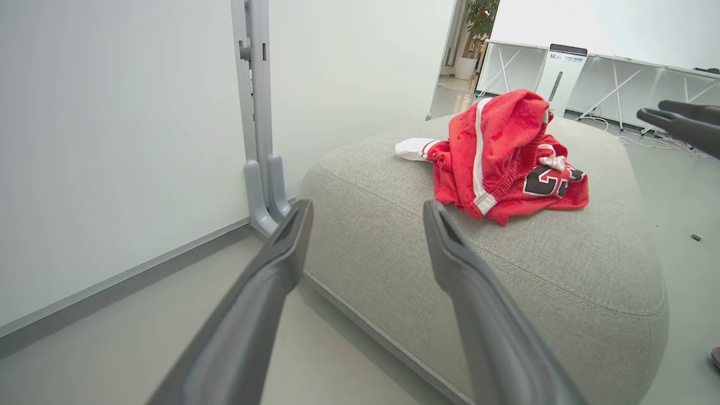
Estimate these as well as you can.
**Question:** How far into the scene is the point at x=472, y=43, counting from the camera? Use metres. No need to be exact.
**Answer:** 4.09

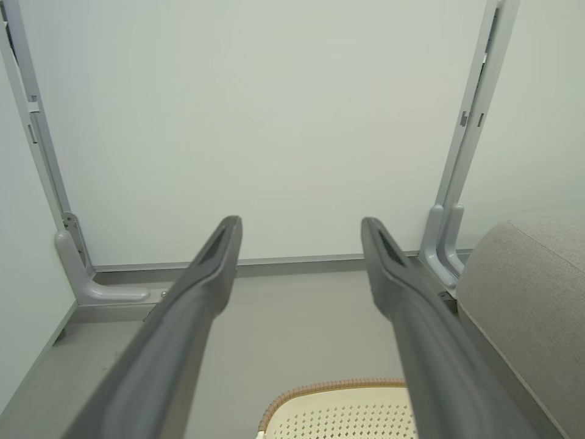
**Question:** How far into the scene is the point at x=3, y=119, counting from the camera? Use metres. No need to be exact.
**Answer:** 0.44

